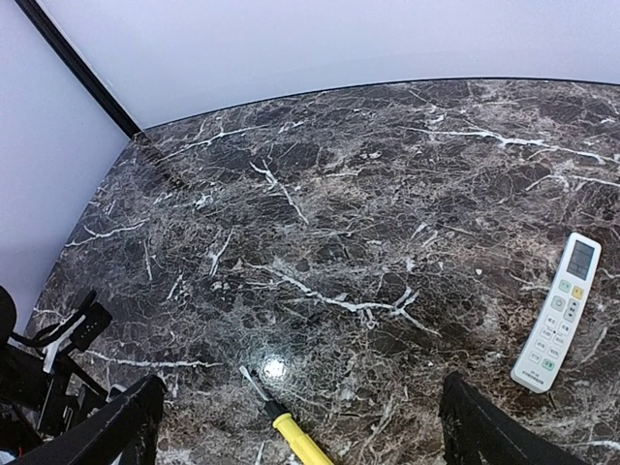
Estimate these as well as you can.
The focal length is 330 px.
Operator: Find the left/right offset of the screwdriver at pixel 302,445 relative to the tips of the gripper. Measure in m.
Robot: 0.001 to the right
Operator: What about the remote control at pixel 539,362, within 0.3 meters of the jaw tips? Reply YES or NO.
Robot: YES.
Operator: What's the vertical misalignment between the gripper heading and the screwdriver at pixel 302,445, seen in the wrist cam, in m?
Robot: 0.175 down
Operator: In the direction the gripper is pointing, how far off is the screwdriver at pixel 302,445, in m?
Robot: 0.077
